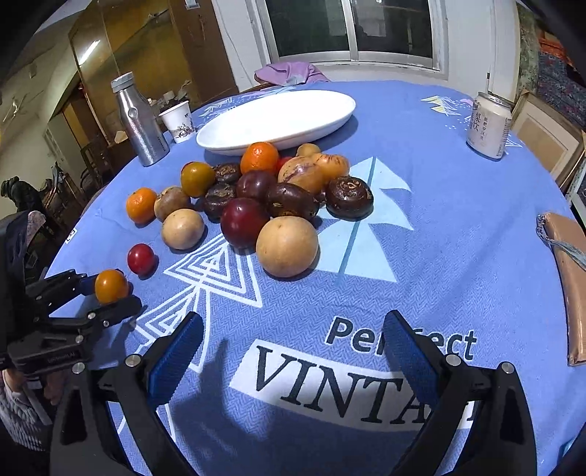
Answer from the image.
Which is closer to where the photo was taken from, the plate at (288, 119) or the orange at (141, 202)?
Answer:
orange
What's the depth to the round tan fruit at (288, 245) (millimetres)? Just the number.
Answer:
145
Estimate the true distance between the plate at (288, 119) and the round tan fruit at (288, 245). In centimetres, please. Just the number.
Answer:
29.1
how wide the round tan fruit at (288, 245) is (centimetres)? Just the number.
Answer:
4.3
